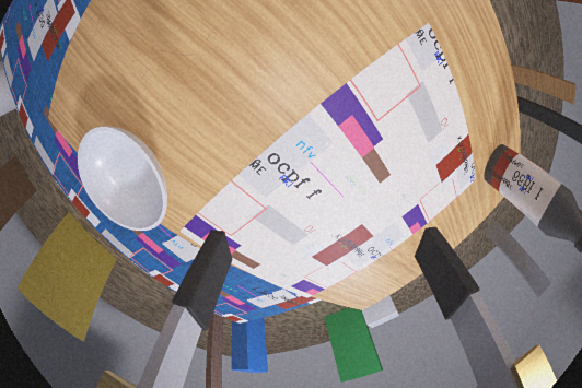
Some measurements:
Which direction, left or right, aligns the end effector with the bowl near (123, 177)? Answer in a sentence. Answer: For alignment with the bowl, the direction of travel is left.
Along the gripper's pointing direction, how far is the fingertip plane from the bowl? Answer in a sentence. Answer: The approach depth from the fingertips to the bowl is about 5.4 centimetres.
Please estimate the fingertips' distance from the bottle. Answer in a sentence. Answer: Distance from the claw tips to the bottle is estimated at 25.5 centimetres.
